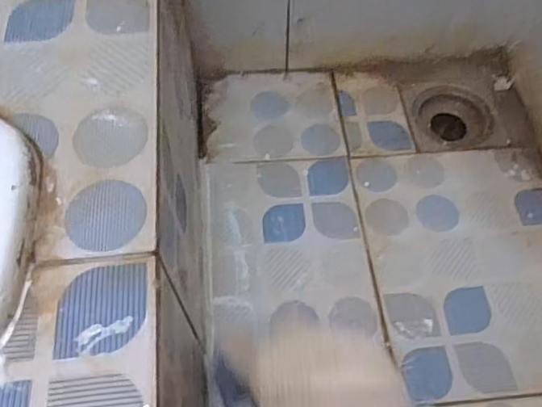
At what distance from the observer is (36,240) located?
10.78 inches

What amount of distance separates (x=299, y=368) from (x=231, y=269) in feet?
0.588

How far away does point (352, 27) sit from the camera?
2.021ft

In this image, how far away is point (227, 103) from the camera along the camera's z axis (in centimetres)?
58.8

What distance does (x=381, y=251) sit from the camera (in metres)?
0.509

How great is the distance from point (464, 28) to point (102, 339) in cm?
52.6

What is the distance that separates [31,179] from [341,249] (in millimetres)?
297

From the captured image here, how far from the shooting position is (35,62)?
0.335 meters

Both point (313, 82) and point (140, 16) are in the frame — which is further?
point (313, 82)

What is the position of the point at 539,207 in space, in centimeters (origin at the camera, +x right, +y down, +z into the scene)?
(26.4, 0.4, 54.1)

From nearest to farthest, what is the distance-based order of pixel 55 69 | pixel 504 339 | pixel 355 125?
pixel 55 69
pixel 504 339
pixel 355 125

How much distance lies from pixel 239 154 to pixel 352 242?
14.5cm

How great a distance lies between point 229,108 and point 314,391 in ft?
1.167

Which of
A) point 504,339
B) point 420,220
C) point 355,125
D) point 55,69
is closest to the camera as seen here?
point 55,69

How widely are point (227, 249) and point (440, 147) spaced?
25.9 cm

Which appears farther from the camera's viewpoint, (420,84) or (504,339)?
(420,84)

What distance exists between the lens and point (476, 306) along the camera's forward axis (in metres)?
0.483

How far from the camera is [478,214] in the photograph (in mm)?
537

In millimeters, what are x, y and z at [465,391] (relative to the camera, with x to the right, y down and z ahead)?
(157, 151, 444)

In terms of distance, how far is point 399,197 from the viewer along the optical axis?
542 millimetres

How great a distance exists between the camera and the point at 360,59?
0.631 metres

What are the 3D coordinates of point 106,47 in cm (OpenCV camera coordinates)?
(-10.1, -9.6, 34.0)
